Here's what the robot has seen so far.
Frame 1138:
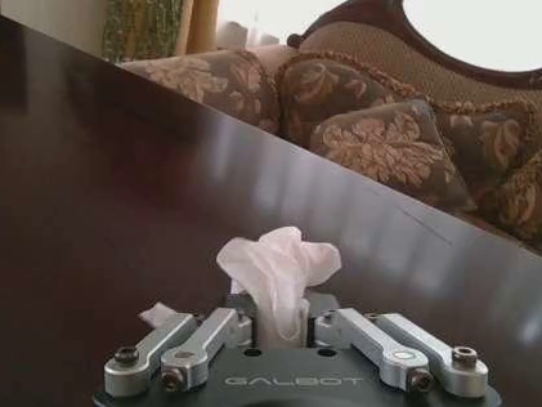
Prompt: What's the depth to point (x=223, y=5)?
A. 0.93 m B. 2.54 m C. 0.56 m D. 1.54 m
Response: B. 2.54 m

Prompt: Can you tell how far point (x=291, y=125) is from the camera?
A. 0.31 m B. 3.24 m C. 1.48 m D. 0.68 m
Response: C. 1.48 m

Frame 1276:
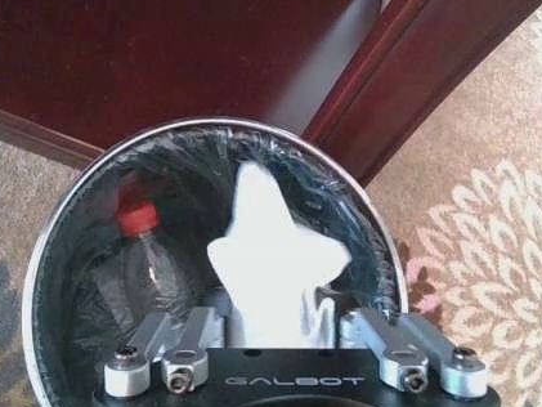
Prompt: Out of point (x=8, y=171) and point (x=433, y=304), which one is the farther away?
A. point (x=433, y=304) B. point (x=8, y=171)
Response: A. point (x=433, y=304)

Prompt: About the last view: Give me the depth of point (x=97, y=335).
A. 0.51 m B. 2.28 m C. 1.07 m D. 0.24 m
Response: A. 0.51 m

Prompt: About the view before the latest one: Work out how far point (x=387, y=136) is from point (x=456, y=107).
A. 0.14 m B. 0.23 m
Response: B. 0.23 m

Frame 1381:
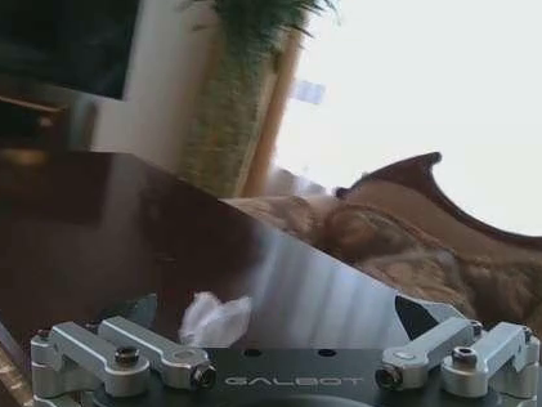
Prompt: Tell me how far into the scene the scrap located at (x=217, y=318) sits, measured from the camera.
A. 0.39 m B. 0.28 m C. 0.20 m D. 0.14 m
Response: A. 0.39 m

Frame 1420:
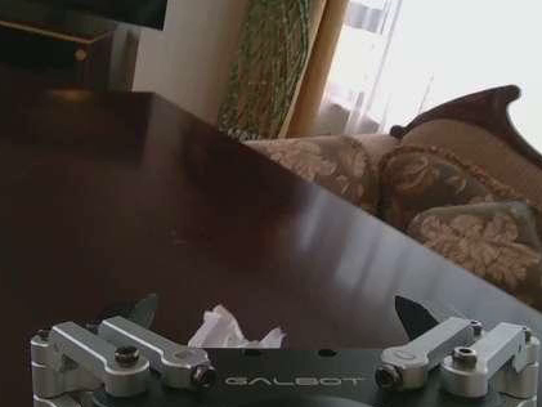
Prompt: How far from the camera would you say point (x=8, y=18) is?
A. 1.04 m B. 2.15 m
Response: B. 2.15 m

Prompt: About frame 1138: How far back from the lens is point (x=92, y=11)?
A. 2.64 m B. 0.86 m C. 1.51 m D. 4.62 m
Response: A. 2.64 m

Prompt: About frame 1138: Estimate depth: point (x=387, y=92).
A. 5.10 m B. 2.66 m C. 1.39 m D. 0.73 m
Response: C. 1.39 m

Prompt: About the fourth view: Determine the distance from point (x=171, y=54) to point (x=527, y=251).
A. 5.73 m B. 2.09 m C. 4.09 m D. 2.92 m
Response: B. 2.09 m

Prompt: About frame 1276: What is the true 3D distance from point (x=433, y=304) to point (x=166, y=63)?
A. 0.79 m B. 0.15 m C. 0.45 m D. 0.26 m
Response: C. 0.45 m

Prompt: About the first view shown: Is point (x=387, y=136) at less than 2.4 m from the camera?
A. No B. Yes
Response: B. Yes

